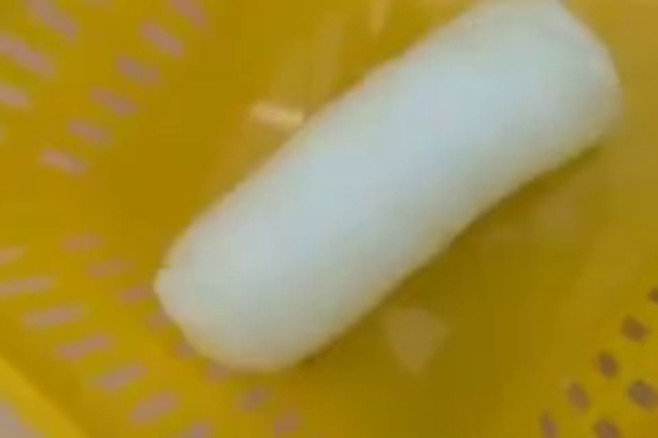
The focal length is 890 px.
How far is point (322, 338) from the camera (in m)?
0.148
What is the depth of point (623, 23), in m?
0.155
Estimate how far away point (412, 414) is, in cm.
16.4
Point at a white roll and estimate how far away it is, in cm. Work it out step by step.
Position in the image: (492, 102)
Opposite edges: (331, 106), (439, 250)
Span in the image = sqrt((439 - 331)^2 + (250 - 106)^2) = 180 px
Actual span: about 2.9 cm
Distance from the camera = focal length * actual span / span in the image = 890 * 2.9 / 180 = 14.3 cm
